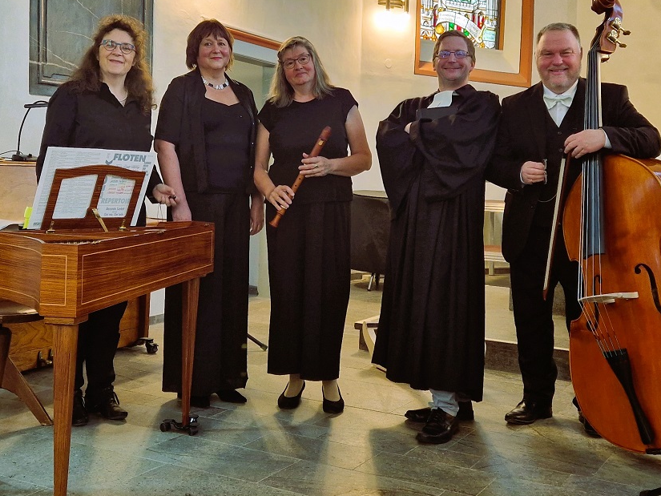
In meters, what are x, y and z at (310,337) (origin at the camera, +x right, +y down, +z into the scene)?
(-0.09, 0.39, 3.48)

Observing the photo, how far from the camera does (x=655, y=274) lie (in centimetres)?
240

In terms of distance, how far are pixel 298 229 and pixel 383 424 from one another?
0.91m

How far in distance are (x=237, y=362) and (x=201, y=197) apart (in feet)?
2.52

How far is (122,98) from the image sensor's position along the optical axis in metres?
3.40

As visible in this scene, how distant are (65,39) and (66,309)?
2.97 m

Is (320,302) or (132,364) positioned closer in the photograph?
(320,302)

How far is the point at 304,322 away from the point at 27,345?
158cm

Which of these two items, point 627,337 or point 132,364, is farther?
point 132,364

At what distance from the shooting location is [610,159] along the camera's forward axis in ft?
8.80

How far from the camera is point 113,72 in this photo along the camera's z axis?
332 centimetres

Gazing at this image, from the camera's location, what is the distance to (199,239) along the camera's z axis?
3.13 meters

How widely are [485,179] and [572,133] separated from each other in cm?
39

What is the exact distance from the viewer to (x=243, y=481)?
2777 mm

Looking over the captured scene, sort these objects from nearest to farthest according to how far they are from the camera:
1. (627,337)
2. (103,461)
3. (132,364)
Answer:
(627,337)
(103,461)
(132,364)

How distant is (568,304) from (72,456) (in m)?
1.91

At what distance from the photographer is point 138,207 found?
2.89 m

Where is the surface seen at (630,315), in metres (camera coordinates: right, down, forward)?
(0.94, 0.21, 2.47)

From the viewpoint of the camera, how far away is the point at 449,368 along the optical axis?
3179 millimetres

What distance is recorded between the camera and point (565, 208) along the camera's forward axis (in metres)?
2.82

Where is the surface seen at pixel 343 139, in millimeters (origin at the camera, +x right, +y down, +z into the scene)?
(57, -477, 3505)

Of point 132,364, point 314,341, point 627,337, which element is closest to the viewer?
point 627,337
